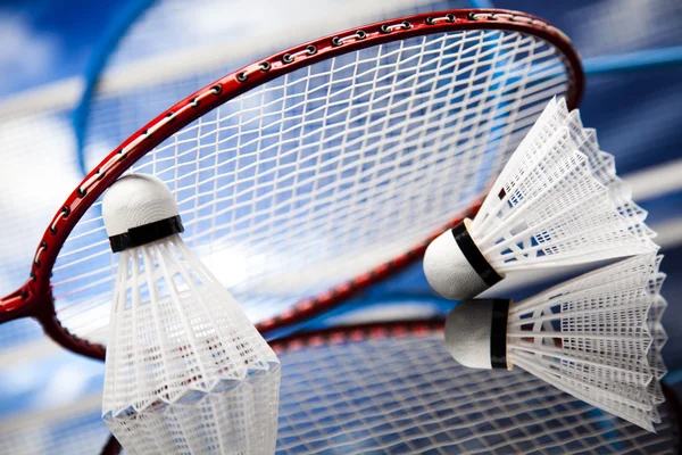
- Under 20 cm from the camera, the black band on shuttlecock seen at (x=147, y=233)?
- no
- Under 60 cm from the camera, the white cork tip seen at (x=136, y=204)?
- yes
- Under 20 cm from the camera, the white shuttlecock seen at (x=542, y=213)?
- no
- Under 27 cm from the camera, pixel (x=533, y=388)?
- no
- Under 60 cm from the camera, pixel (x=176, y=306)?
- yes
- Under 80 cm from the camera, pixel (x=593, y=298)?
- yes
